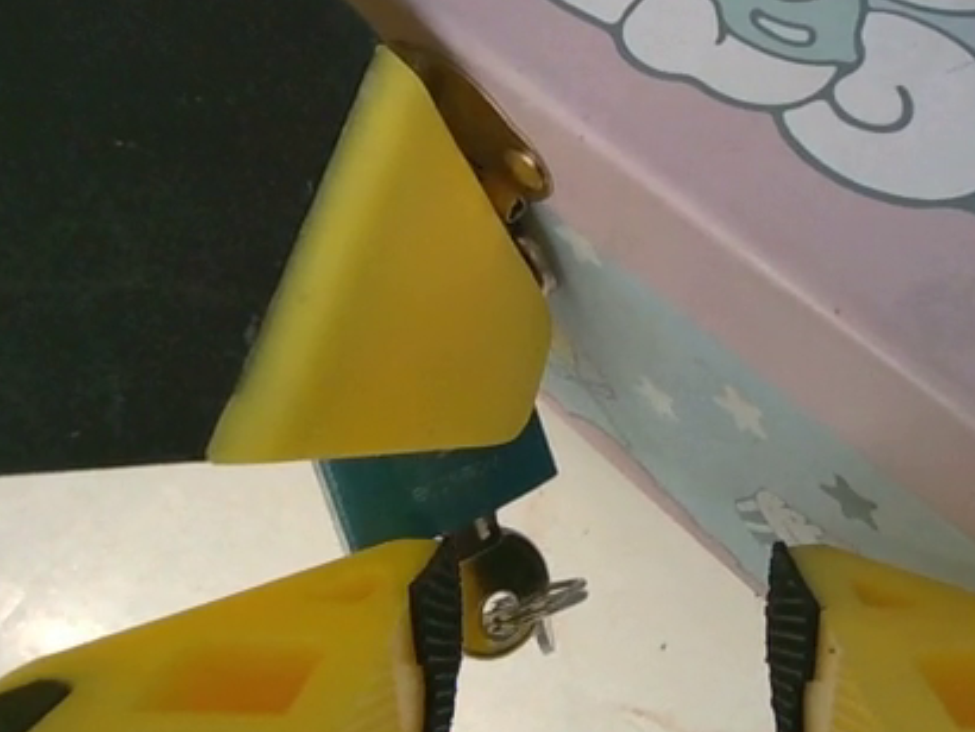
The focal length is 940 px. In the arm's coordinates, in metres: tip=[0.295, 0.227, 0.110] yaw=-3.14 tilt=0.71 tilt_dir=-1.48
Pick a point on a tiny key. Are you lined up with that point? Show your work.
Tiny key: pixel (507, 590)
Going straight down, the gripper lands at: (645, 536)
Offset right in the image ≈ -0.014 m
Offset up in the image ≈ -0.002 m
Image right, in the arm's axes = (cos(yaw), sin(yaw)) = (cos(-3.14), sin(-3.14)) = (-1.000, -0.002)
Image up, in the arm's axes = (-sin(yaw), cos(yaw)) = (0.002, -1.000)
Move = offset right × image right + offset up × image up = -0.014 × (-1.000, -0.002) + (-0.002) × (0.002, -1.000) = (0.014, 0.002) m
Target = tip + move = (0.295, 0.227) + (0.014, 0.002) = (0.309, 0.229) m
Distance to move = √(0.014² + 0.002²) = 0.014 m
Lined up (within 0.02 m)? 0.014 < 0.02, so yes
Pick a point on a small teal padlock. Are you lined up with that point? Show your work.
Small teal padlock: pixel (441, 488)
Going straight down, the gripper lands at: (645, 536)
Offset right in the image ≈ -0.020 m
Offset up in the image ≈ 0.010 m
Image right, in the arm's axes = (cos(yaw), sin(yaw)) = (cos(-3.14), sin(-3.14)) = (-1.000, -0.002)
Image up, in the arm's axes = (-sin(yaw), cos(yaw)) = (0.002, -1.000)
Move = offset right × image right + offset up × image up = -0.020 × (-1.000, -0.002) + 0.010 × (0.002, -1.000) = (0.020, -0.010) m
Target = tip + move = (0.295, 0.227) + (0.020, -0.010) = (0.315, 0.217) m
Distance to move = √(0.020² + (-0.010)²) = 0.022 m
Lined up (within 0.02 m)? 0.022 ≥ 0.02, so no
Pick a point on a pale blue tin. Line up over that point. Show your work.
Pale blue tin: pixel (919, 41)
Going straight down, the gripper lands at: (645, 536)
Offset right in the image ≈ 0.027 m
Offset up in the image ≈ 0.048 m
Image right, in the arm's axes = (cos(yaw), sin(yaw)) = (cos(-3.14), sin(-3.14)) = (-1.000, -0.002)
Image up, in the arm's axes = (-sin(yaw), cos(yaw)) = (0.002, -1.000)
Move = offset right × image right + offset up × image up = 0.027 × (-1.000, -0.002) + 0.048 × (0.002, -1.000) = (-0.027, -0.048) m
Target = tip + move = (0.295, 0.227) + (-0.027, -0.048) = (0.268, 0.179) m
Distance to move = √((-0.027)² + (-0.048)²) = 0.055 m
Lined up before the move (within 0.02 m)? 0.055 ≥ 0.02, so no
